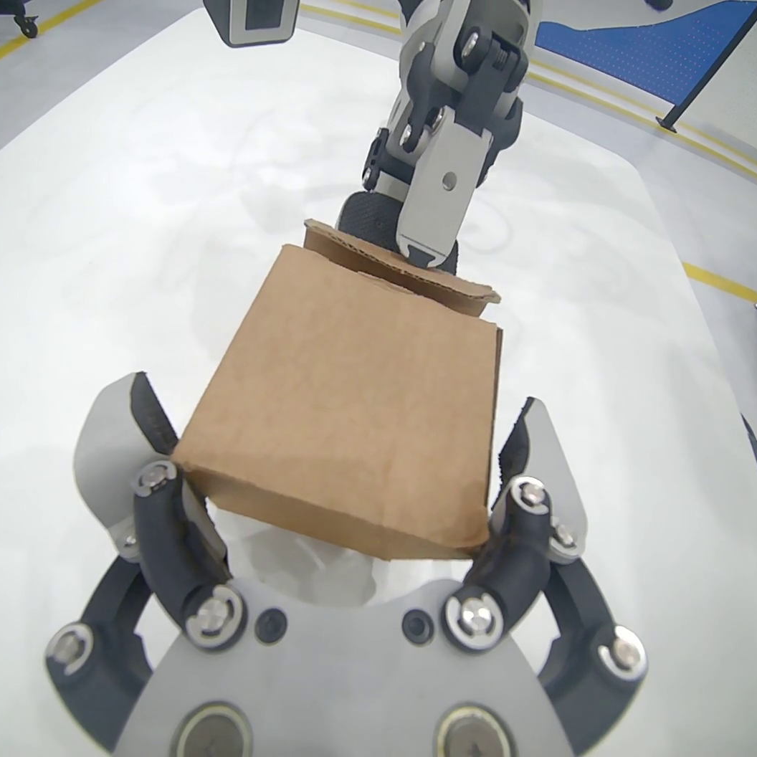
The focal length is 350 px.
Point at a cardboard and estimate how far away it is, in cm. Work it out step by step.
Pixel: (343, 419)
Endpoints: (227, 349), (490, 449)
Span in the image = sqrt((490 - 227)^2 + (449 - 349)^2) = 281 px
Physical span: about 8.0 cm
Distance = focal length * physical span / span in the image = 350 * 8.0 / 281 = 10.0 cm
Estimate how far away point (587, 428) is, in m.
0.215
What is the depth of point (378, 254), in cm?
12.9
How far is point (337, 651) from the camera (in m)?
0.053
